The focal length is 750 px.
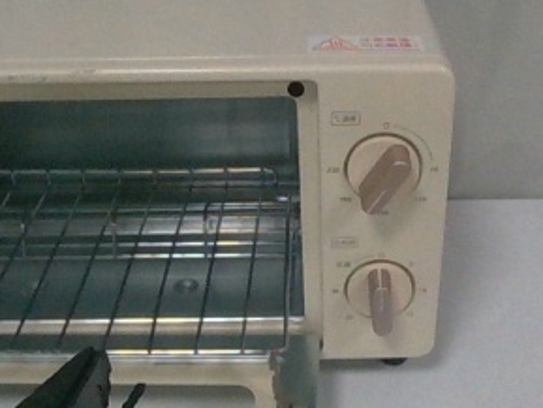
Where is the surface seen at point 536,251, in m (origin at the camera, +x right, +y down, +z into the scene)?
(0.199, 0.035, 0.552)

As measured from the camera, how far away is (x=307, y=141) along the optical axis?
0.353 m

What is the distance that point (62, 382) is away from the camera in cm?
9.2

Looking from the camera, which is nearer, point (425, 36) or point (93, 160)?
point (425, 36)

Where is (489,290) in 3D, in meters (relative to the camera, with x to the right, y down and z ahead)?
(0.152, 0.060, 0.514)

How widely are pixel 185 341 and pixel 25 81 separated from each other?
0.553 feet

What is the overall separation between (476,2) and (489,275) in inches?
7.59

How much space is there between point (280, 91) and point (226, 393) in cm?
19.5

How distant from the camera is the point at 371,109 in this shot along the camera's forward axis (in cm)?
34.1

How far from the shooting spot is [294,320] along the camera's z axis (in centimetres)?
41.4

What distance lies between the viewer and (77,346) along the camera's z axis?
0.424 m

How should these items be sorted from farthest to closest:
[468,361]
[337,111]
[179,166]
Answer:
[179,166] > [468,361] > [337,111]

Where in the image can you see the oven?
(155,23)

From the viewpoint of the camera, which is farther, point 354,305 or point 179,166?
point 179,166

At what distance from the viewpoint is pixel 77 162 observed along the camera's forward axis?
56.0 cm

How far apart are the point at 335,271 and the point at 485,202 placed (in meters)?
0.262

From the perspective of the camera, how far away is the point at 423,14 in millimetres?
394

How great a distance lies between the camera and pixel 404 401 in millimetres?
433
